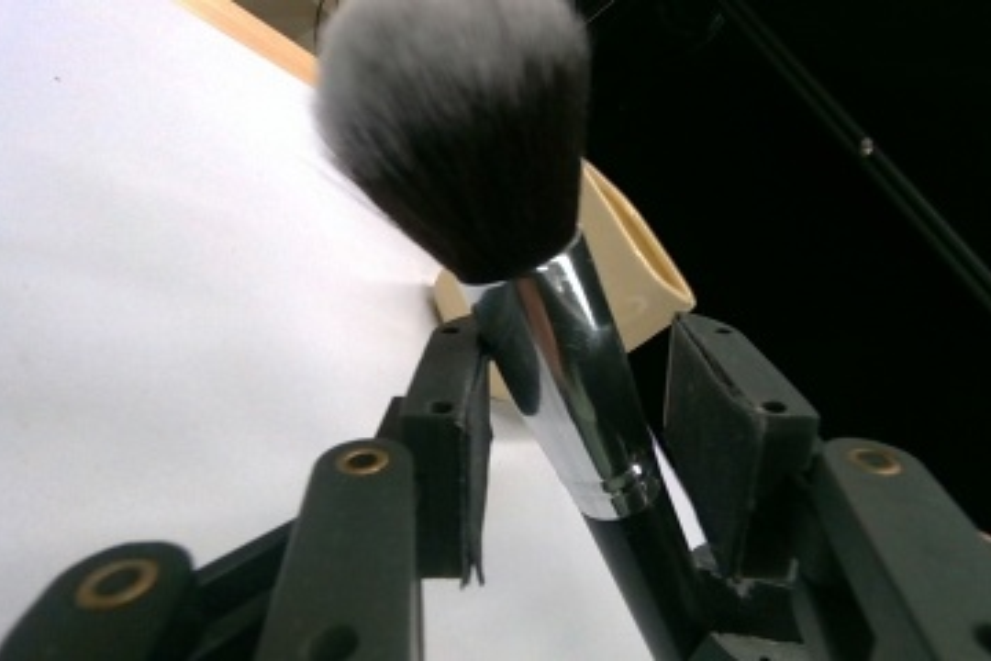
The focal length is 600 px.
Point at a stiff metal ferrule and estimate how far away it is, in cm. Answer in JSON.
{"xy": [543, 312], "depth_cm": 8.2}
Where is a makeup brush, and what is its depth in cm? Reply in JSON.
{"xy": [452, 86], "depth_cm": 6.6}
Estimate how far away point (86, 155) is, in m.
0.194
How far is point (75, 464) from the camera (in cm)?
13.8
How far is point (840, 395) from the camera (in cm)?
104.5
